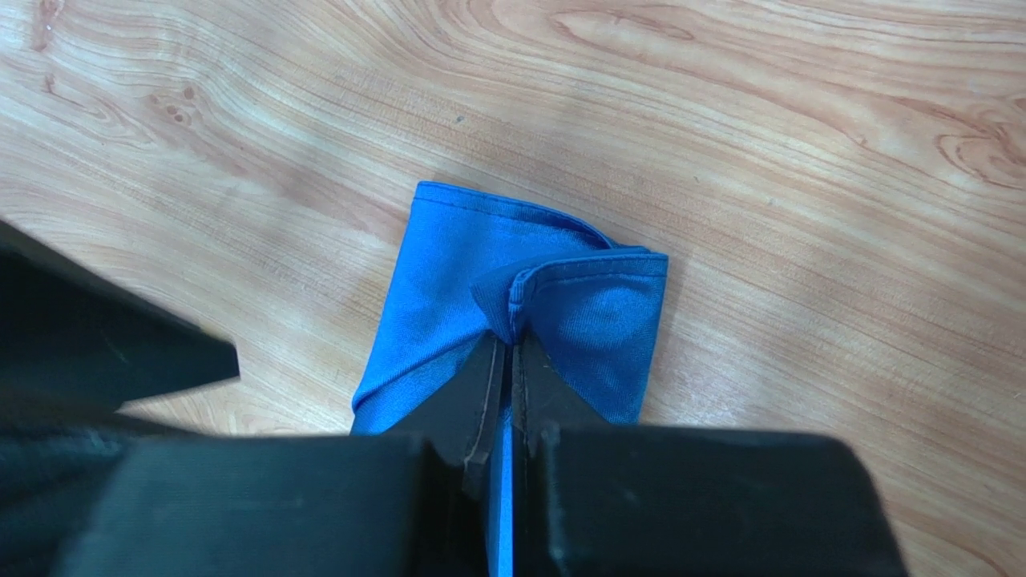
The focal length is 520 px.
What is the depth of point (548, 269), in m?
0.146
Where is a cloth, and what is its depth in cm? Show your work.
Pixel: (493, 253)
Edges: (384, 305), (649, 365)
Span in the image = √((649 - 384)² + (365 - 305)²) = 272 px
True span ≈ 9.1 cm
Distance from the camera = focal length · true span / span in the image = 520 · 9.1 / 272 = 17.4 cm
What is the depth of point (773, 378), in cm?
16.1
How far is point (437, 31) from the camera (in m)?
0.192
